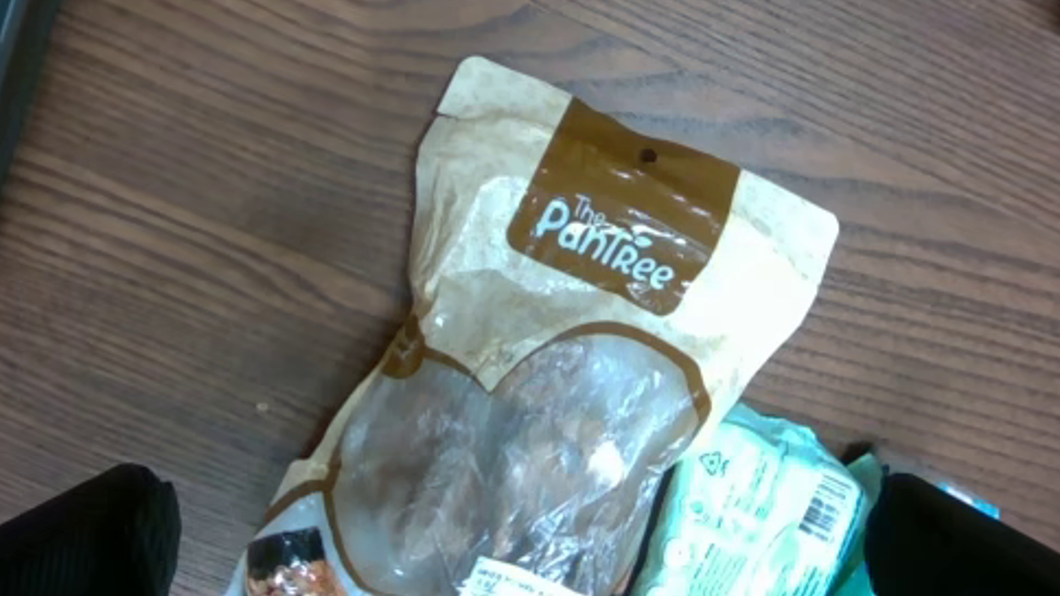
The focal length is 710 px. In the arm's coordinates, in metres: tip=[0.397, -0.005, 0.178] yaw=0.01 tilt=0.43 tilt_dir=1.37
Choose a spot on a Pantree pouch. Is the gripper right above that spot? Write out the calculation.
Pantree pouch: pixel (614, 261)
Where the gripper would land: (468, 339)
Gap right in the image ≈ 0.051 m
Gap up in the image ≈ 0.025 m
Image right, in the arm's axes = (cos(yaw), sin(yaw)) = (cos(0.01), sin(0.01)) = (1.000, 0.010)
Image up, in the arm's axes = (-sin(yaw), cos(yaw)) = (-0.010, 1.000)
Move = gap right · image right + gap up · image up = 0.051 · (1.000, 0.010) + 0.025 · (-0.010, 1.000) = (0.051, 0.026) m
Target = tip + move = (0.397, -0.005) + (0.051, 0.026) = (0.448, 0.021) m
Distance to move = √(0.051² + 0.026²) = 0.057 m
Lined up (within 0.02 m)? 0.057 ≥ 0.02, so no
